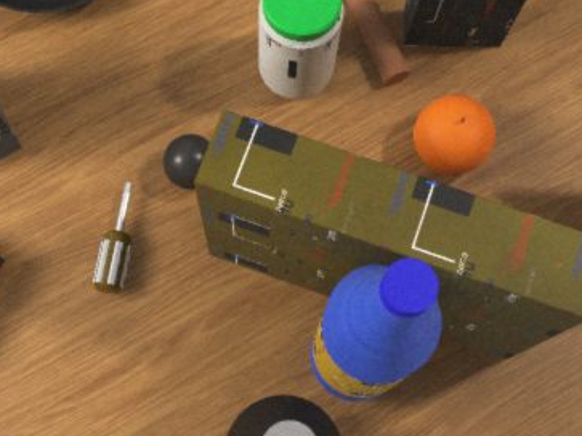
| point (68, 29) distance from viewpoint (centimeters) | 87.6 |
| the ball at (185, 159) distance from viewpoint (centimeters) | 79.7 |
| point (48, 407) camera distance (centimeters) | 78.6 |
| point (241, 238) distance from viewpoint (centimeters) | 72.5 |
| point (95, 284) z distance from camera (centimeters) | 79.3 |
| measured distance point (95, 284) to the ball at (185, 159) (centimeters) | 12.8 |
